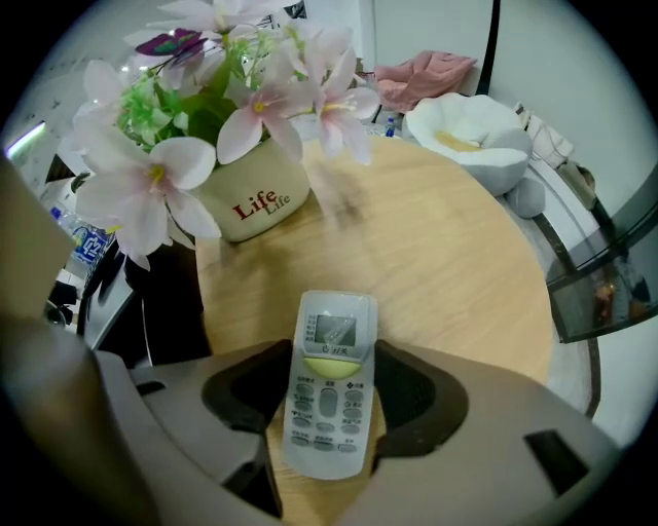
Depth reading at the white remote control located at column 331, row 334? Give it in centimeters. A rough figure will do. It's 9cm away.
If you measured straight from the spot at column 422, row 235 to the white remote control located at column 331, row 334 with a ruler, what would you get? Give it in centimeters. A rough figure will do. I'd say 13cm.
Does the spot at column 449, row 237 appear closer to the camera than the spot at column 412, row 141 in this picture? yes
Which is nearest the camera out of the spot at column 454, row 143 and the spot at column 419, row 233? The spot at column 419, row 233 is the nearer one.
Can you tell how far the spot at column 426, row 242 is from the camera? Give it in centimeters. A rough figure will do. Looks like 14cm.
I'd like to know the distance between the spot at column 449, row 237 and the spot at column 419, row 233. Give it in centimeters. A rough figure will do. Close to 4cm.
